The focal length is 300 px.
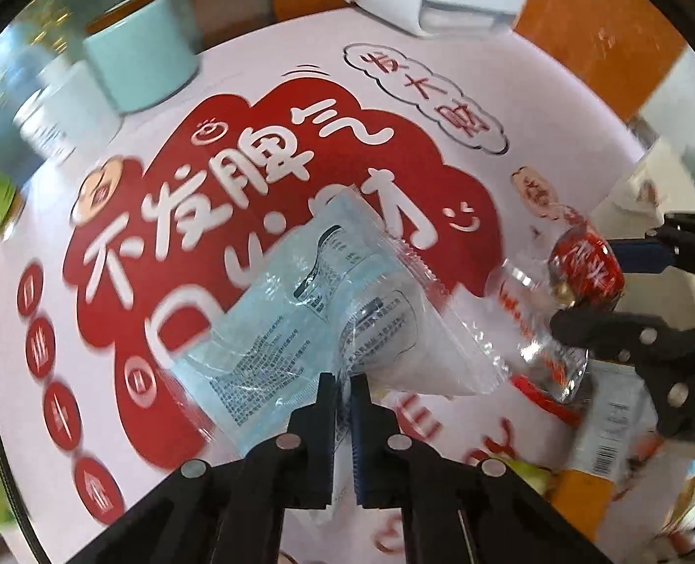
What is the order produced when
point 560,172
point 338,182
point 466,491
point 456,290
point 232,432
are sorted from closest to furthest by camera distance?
point 466,491 < point 232,432 < point 456,290 < point 338,182 < point 560,172

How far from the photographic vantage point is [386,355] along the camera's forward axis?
13.0 centimetres

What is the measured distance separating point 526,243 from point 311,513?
0.789ft

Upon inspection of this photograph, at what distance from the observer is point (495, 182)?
224 millimetres

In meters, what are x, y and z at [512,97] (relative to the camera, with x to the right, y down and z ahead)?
(0.199, -0.227, 0.277)

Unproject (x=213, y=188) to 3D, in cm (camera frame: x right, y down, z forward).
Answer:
(-10.0, -7.3, 20.7)

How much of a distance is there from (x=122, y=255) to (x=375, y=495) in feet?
0.757

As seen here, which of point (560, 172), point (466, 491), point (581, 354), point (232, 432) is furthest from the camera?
point (560, 172)

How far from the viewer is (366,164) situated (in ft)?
0.721

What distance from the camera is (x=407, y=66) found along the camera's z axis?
0.276 meters

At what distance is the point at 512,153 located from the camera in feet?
0.786

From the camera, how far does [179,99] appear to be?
248mm

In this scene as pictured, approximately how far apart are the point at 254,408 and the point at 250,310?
5.7 cm

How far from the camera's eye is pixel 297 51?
28.0 centimetres

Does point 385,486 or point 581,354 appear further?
point 581,354

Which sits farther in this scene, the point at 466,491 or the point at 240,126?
the point at 240,126

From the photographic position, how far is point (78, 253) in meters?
0.184

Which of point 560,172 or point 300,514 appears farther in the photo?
point 560,172

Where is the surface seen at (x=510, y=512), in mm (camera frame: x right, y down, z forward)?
(38, 51, 46)

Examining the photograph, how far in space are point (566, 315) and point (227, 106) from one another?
309 mm

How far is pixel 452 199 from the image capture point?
214mm

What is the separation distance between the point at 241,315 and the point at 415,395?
0.113 m

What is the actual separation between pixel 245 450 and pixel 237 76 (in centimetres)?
34.8
